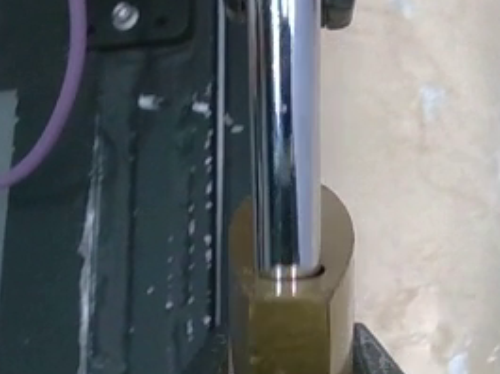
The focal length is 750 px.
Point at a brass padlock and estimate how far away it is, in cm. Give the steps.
Position in the image: (293, 231)
Edge pixels: (231, 241), (353, 241)
Apparent size = 353 - 231 = 122 px
Physical size ≈ 1.7 cm
Depth = focal length × physical size / apparent size = 750 × 1.7 / 122 = 10.5 cm
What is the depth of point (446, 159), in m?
0.354
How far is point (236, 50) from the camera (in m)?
0.391
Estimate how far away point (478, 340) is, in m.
0.330
